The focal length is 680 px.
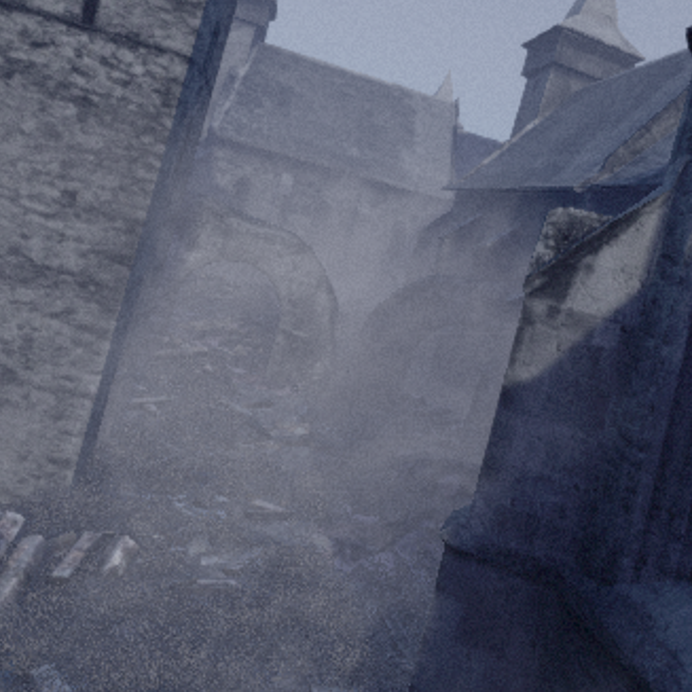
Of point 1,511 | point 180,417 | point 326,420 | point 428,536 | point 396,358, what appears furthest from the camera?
point 396,358

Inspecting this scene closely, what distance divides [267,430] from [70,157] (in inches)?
296

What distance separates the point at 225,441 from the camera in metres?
13.9

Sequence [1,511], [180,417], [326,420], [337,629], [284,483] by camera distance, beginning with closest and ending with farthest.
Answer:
1. [337,629]
2. [1,511]
3. [284,483]
4. [180,417]
5. [326,420]

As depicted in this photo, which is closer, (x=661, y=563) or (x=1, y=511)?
(x=661, y=563)

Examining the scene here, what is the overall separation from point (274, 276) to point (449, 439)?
20.9 feet

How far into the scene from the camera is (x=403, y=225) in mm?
37563

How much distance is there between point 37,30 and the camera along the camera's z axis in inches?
359

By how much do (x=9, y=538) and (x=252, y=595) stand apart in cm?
286

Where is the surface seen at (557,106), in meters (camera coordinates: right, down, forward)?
(9.47, -10.69, 28.01)

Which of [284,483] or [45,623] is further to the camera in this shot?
[284,483]

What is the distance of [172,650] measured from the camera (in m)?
7.76

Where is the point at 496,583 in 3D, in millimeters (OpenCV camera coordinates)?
(1433, 2124, 6588)

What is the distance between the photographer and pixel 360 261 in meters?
37.5

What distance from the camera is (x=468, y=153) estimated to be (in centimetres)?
3934

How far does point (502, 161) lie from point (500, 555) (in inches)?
881

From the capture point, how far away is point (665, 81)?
60.8ft

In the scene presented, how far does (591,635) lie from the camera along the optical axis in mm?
5747

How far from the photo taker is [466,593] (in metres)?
6.71

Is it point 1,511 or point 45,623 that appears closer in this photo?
point 45,623

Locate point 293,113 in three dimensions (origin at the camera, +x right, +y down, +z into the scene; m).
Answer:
(-2.87, -13.01, 36.75)

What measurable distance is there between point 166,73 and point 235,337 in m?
12.9

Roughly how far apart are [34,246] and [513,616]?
24.9 ft
